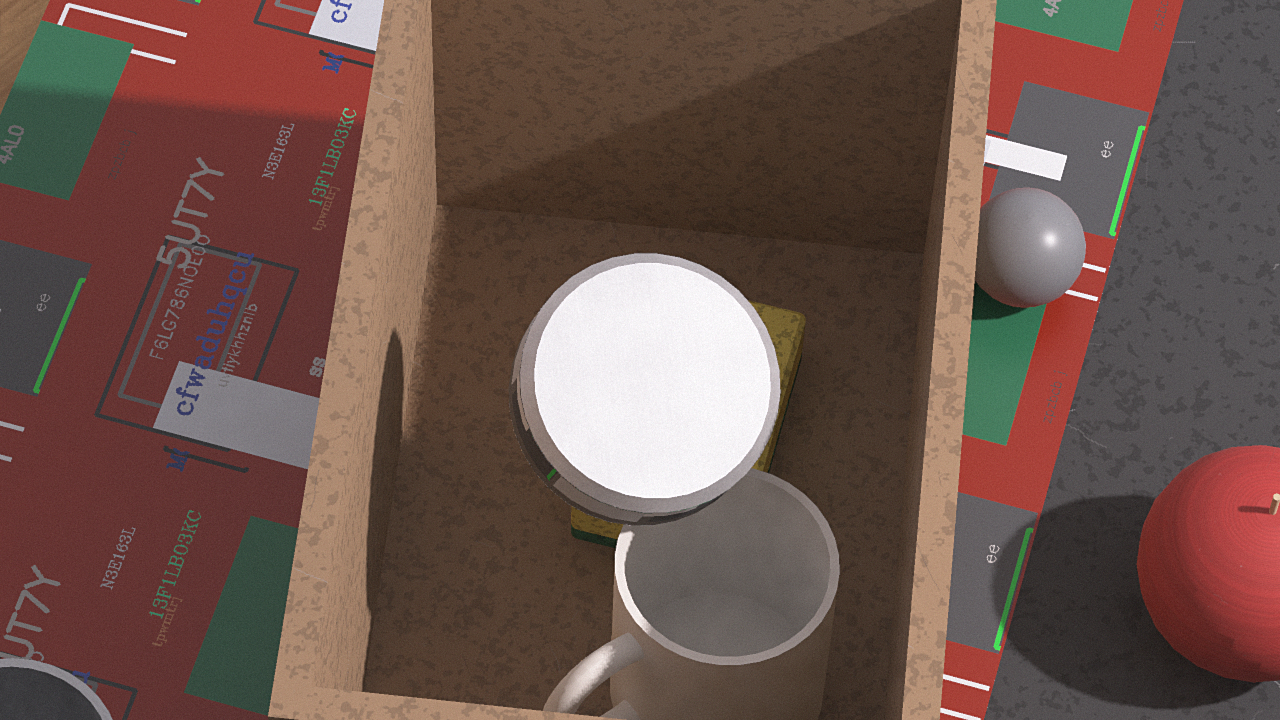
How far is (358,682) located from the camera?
1.52 metres

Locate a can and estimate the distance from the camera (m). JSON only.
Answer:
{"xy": [644, 389], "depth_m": 1.449}

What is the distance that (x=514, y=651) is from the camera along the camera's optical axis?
1.55m

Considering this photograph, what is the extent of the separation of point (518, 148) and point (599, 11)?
9.4cm

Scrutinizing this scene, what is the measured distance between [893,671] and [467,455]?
19.0 cm

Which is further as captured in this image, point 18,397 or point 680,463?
point 18,397

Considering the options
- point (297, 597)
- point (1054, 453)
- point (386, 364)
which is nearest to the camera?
point (297, 597)

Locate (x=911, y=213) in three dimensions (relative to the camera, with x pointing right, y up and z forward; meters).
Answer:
(0.097, 0.052, 1.612)

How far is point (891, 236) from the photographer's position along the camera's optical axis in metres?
1.63

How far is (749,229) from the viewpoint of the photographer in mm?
1633

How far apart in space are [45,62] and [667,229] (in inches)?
9.47

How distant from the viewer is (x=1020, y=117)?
166.9 cm

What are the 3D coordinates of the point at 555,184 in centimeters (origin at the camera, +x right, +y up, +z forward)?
(-3.0, 6.3, 162.0)

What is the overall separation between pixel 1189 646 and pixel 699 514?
172 mm

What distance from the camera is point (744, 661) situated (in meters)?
1.45

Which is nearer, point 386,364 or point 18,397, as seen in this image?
point 386,364

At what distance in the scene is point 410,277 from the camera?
1.56 meters

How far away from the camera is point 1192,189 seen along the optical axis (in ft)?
5.43
